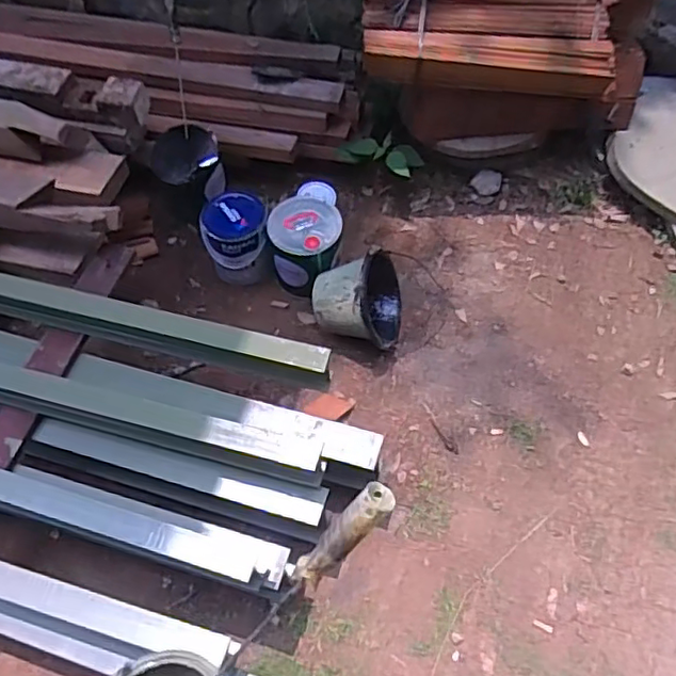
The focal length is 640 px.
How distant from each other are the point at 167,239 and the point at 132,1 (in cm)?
90.9

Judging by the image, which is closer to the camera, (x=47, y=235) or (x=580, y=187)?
(x=47, y=235)

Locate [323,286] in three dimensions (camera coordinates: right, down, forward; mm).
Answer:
(-35, -127, 1593)

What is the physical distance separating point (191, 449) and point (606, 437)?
3.150ft

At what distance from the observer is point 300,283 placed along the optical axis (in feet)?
5.529

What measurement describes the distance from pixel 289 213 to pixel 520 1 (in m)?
0.796

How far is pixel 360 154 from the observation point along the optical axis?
6.245ft

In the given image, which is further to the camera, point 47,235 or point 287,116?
point 287,116

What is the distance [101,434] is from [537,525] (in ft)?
3.178

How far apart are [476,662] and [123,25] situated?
2.090m

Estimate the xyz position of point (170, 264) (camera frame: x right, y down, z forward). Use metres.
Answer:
(-0.478, -0.208, 1.851)

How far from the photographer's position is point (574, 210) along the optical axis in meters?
1.870

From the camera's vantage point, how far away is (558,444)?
1.521 meters

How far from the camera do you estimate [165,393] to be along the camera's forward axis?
137.6cm

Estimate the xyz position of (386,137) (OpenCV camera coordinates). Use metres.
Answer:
(0.138, -0.571, 1.834)

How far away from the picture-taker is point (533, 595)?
1.349m

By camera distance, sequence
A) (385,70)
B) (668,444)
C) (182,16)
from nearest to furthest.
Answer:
(668,444), (385,70), (182,16)

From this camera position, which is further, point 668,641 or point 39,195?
point 39,195

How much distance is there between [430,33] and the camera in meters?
1.612

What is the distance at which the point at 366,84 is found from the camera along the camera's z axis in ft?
6.199

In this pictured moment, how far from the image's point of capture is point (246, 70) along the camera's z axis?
185.4 cm

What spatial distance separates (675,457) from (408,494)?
2.106 ft

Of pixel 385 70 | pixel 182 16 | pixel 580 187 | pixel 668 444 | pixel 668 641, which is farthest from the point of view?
pixel 182 16
